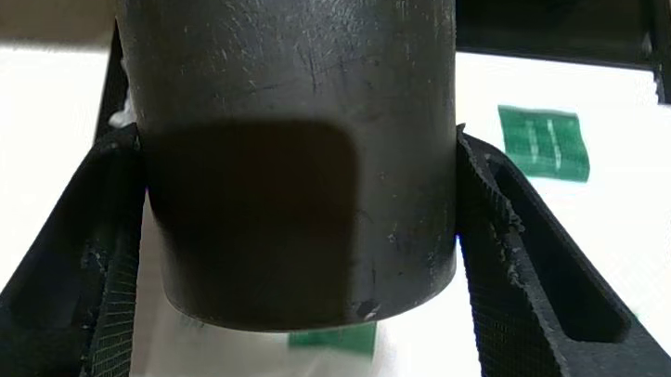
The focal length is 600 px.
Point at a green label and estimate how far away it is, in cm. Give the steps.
Position in the image: (543, 136)
Endpoints: (504, 139), (585, 148)
Apparent span = √((585 - 504)² + (148 - 139)²) = 81 px
Actual span ≈ 2.9 cm
Distance from the camera = focal length · actual span / apparent span = 600 · 2.9 / 81 = 21.5 cm
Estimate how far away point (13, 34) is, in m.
0.302
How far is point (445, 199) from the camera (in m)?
0.116
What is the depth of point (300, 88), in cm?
9.7
